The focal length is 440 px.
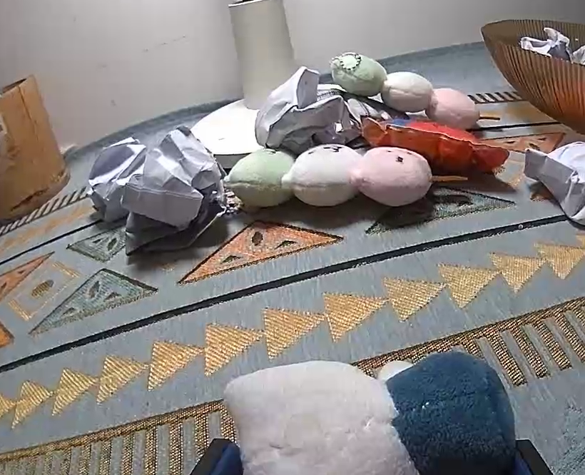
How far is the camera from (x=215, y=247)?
0.789 feet

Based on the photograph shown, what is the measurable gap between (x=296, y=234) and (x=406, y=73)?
16.3cm

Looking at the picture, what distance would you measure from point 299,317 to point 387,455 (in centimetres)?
9.6

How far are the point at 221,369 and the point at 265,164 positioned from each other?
4.67 inches

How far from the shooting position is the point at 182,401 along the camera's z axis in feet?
0.520

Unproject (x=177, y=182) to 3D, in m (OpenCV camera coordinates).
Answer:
(-0.059, -0.030, 0.219)

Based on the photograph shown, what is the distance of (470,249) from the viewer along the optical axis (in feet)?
0.649

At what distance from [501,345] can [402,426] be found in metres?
0.076

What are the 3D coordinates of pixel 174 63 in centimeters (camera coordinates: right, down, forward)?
(-12.4, -18.1, 41.7)

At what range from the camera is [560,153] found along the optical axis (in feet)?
0.708

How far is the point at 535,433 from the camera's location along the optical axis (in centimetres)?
11.5

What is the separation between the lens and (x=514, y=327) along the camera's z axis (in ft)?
0.506

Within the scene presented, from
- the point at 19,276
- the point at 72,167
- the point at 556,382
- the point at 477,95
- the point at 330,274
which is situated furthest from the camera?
the point at 72,167

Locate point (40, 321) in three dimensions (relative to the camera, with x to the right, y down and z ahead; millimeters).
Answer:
(-151, 40, 227)

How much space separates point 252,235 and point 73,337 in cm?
11.2

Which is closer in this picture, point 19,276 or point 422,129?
point 422,129

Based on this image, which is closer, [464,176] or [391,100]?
[464,176]

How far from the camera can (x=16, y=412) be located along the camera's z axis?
17.1cm

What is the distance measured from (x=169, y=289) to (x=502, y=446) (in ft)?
0.576

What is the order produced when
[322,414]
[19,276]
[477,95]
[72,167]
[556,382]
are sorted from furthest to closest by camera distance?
1. [72,167]
2. [477,95]
3. [19,276]
4. [556,382]
5. [322,414]

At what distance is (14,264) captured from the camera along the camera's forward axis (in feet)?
0.972

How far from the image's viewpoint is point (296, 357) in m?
0.165
